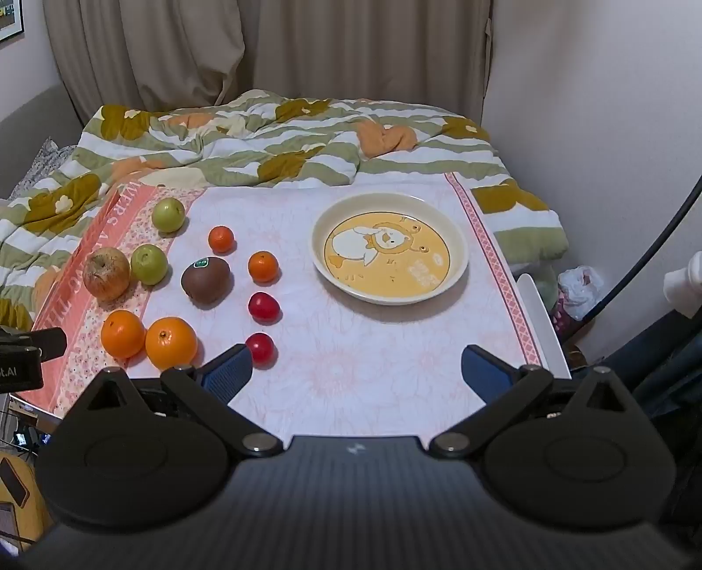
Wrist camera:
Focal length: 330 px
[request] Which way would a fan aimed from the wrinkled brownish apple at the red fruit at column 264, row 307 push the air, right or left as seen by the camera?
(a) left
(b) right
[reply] b
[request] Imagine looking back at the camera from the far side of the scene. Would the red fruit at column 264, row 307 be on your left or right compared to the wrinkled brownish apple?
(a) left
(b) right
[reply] a
